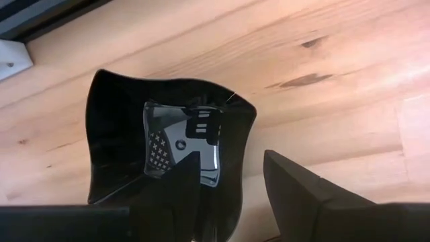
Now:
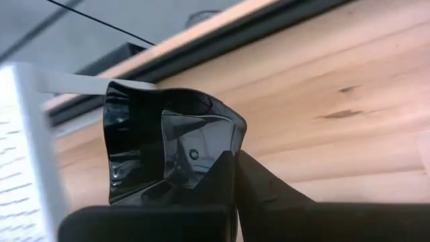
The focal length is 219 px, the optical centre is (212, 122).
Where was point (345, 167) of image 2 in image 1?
[308, 154]
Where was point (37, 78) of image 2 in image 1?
out of view
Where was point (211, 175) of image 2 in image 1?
on the gripper
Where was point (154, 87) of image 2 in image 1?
[22, 48]
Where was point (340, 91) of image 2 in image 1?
[302, 45]
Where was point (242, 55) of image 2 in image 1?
out of view
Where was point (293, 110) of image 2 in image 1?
[238, 77]
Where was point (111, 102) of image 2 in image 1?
moved
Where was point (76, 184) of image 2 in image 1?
out of view
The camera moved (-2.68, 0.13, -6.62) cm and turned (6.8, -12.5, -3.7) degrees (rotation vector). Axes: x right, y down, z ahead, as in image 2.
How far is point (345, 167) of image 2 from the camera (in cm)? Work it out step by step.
Match in image 1: (308, 154)
Lens distortion: small
Without the rotation = (308, 154) rotated by (-6.8, 12.5, 3.7) degrees = (372, 197)
Disparity in y = 197 - 167 = 30 px
Pixels from centre = 197 - 122 = 75 px
Depth = (focal length × move down - pixels from centre × move ahead) / disparity = (219 × 0.13 - 75 × (-6.62)) / 30 = (28.47 - (-496.5)) / 30 = 524.97 / 30 = 17.5 cm
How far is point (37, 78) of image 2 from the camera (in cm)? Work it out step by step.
Match in image 1: out of view, so can't triangulate
Estimated depth ≈ 13.5 cm
